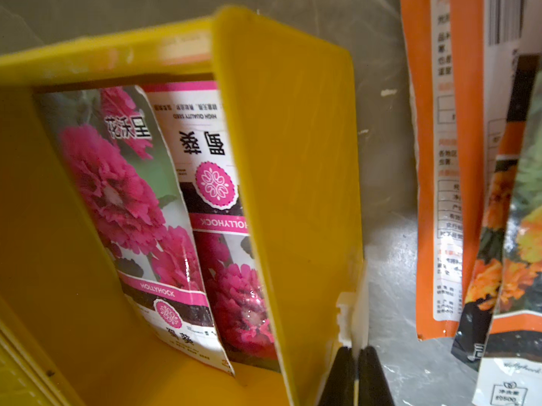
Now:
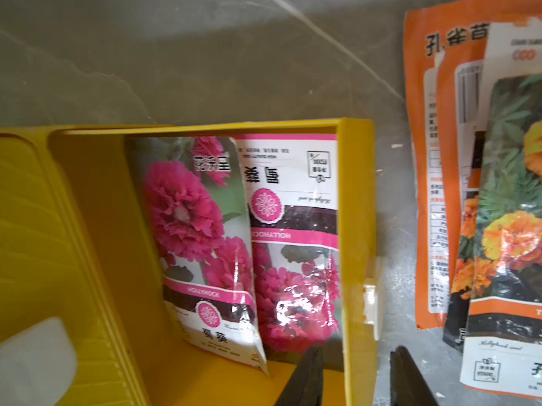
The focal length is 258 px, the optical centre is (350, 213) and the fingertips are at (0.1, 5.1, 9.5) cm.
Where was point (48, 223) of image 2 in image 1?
out of view
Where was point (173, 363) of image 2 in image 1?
[139, 363]
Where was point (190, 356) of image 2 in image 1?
[158, 356]
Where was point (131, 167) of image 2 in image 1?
[49, 134]
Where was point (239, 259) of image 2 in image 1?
[188, 254]
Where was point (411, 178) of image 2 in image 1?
[409, 142]
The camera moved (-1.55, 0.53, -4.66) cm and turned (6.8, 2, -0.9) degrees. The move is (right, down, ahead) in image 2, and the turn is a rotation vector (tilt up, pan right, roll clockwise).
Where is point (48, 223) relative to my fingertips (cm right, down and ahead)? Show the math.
Same point in image 1: out of view, so can't triangulate
Depth by eye ~ 11.8 cm
Right of the camera = (x - centre x) * depth / focal length = (48 - 350) * 11.8 / 258 = -13.8 cm
Down from the camera = (y - centre y) * depth / focal length = (223 - 213) * 11.8 / 258 = 0.5 cm
Offset = (right, down, depth) - fingertips = (-13.8, 0.5, 11.8) - (0.1, 5.1, 9.5) = (-13.9, -4.6, 2.3) cm
Between the fingers? no
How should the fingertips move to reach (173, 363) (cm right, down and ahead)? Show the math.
Same point in image 1: (139, 363)
Lens distortion: small
Corrected for the turn = (139, 363) rotated by (-6.8, -2, 0.9) degrees = (102, 409)
Shift in x = 102 - 173 = -71 px
Pixels from centre = 102 - 350 = -248 px
Depth = (focal length * move right - pixels from centre * move ahead) / shift = (258 * (-1.55) - (-248) * (-4.66)) / (-71) = (-399.9 - 1155.68) / (-71) = -1555.58 / (-71) = 21.9 cm
Right of the camera ~ -15.1 cm
Down from the camera ~ 11.8 cm
Offset = (right, down, depth) - fingertips = (-15.1, 11.8, 21.9) - (0.1, 5.1, 9.5) = (-15.2, 6.7, 12.4) cm
Between the fingers? no
